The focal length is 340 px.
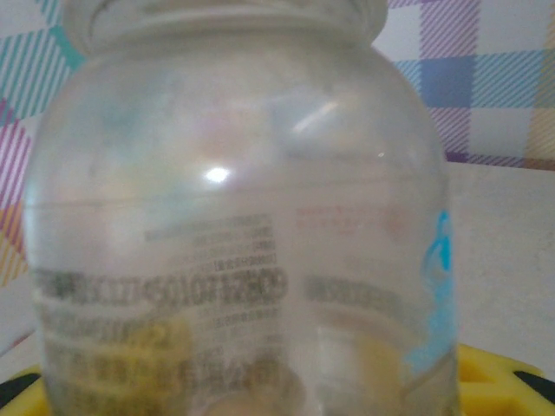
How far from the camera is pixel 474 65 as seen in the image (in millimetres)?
560

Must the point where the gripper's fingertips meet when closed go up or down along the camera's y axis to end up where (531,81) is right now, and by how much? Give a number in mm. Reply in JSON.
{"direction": "up", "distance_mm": 235}

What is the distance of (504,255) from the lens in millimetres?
401

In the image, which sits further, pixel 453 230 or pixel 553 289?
pixel 453 230

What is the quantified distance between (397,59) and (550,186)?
330 mm

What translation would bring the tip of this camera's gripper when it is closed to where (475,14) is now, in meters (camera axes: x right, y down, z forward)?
(0.315, -0.339, 0.432)

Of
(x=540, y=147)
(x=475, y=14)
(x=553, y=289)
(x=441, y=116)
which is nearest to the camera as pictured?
(x=553, y=289)

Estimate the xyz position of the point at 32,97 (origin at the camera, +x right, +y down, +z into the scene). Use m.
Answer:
(-0.305, -0.142, 0.429)

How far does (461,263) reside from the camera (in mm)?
404

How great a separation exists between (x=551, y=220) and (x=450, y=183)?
148mm

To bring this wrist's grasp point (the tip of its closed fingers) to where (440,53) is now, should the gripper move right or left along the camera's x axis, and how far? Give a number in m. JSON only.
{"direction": "right", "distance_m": 0.288}

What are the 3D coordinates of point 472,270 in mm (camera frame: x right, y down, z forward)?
(231, 71, 391)

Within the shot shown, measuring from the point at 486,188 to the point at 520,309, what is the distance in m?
0.24

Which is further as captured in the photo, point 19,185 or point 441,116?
point 441,116

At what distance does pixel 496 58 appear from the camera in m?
0.54

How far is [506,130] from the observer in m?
0.58

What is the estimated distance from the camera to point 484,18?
520 mm

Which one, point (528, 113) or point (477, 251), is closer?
point (477, 251)

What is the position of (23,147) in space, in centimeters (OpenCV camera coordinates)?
(-31.8, -7.8, 43.0)

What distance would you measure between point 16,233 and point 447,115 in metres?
0.71

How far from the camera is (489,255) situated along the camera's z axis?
0.41 meters

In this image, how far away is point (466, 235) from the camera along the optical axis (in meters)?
0.44

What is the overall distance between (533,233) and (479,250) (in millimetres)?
74

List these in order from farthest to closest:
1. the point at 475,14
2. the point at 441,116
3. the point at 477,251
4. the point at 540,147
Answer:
1. the point at 441,116
2. the point at 540,147
3. the point at 475,14
4. the point at 477,251

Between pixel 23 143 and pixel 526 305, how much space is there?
1.997 feet

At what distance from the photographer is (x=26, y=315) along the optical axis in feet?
1.52

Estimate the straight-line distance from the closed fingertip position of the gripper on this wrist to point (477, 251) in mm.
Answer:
407
